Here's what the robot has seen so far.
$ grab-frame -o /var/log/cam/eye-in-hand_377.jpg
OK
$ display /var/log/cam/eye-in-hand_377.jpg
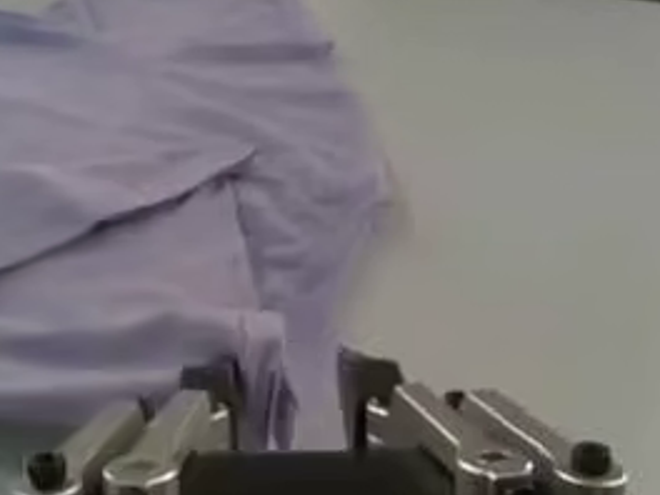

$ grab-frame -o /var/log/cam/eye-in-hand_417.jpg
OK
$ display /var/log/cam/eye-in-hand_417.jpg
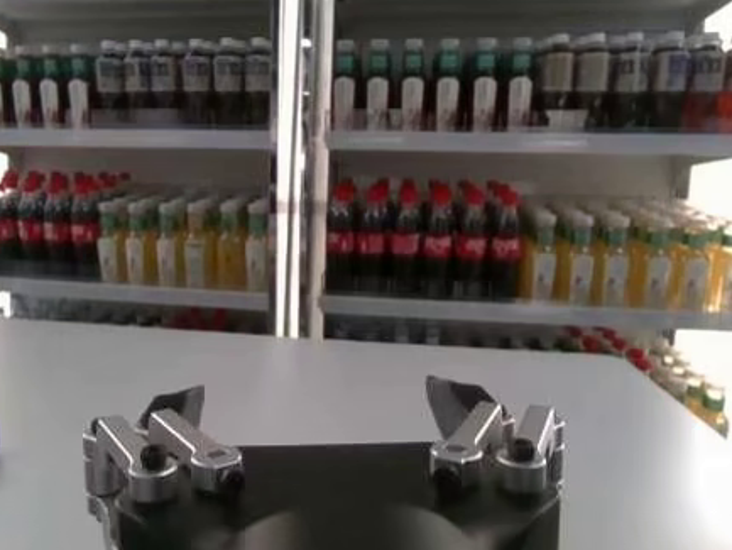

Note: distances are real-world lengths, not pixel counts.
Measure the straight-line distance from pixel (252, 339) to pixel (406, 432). 28.4 cm
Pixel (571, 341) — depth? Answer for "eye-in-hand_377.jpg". 34.0 cm
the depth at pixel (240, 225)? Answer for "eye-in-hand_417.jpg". 126.0 cm
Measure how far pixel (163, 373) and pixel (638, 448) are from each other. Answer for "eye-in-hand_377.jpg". 16.7 cm
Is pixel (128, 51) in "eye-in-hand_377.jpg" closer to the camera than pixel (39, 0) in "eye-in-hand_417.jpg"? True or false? true
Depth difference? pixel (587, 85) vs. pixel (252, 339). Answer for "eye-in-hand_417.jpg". 45.7 cm
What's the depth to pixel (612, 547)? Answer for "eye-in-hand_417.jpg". 38.3 cm
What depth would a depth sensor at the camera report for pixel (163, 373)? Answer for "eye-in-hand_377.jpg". 27.7 cm
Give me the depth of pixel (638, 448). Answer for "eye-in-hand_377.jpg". 30.1 cm
